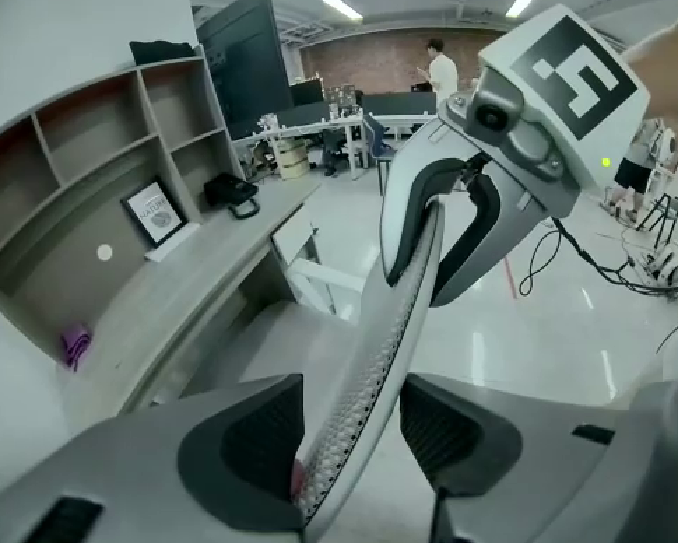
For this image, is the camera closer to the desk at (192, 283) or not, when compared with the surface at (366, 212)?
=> Yep
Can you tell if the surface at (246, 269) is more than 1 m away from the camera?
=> Nope
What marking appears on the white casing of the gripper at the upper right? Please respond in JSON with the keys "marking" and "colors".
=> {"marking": "square fiducial-style marker", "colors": ["black", "white"]}
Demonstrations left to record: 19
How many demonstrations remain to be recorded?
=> 19 demonstrations
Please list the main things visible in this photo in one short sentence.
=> The photo shows robotic grippers, a perforated pale object, a desk with shelves, a framed picture, a black telephone, a purple cloth, office desks and people in the background.
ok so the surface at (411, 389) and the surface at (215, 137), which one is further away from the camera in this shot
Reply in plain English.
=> Looking at the surface at (411, 389) and the surface at (215, 137), the one further back is the surface at (215, 137).
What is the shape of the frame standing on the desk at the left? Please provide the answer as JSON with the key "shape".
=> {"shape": "rectangular"}
